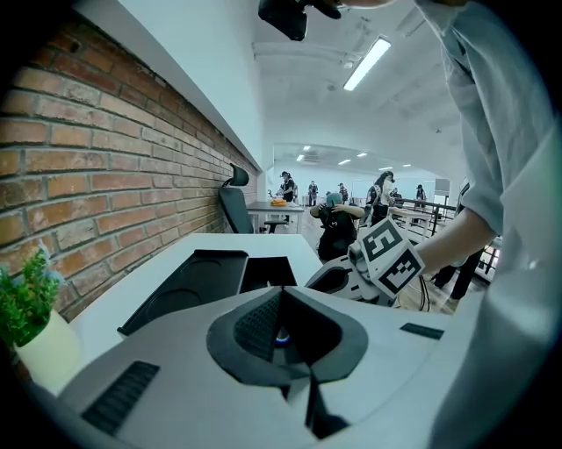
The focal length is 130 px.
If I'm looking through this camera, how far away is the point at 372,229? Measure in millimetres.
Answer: 189 mm
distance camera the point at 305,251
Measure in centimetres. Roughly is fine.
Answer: 51 cm
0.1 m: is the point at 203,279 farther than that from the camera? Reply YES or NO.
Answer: YES
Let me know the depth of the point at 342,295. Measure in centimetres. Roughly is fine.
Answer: 18 cm
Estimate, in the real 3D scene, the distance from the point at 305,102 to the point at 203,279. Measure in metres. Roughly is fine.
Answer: 3.66 m
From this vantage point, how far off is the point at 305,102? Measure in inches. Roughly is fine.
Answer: 93 in
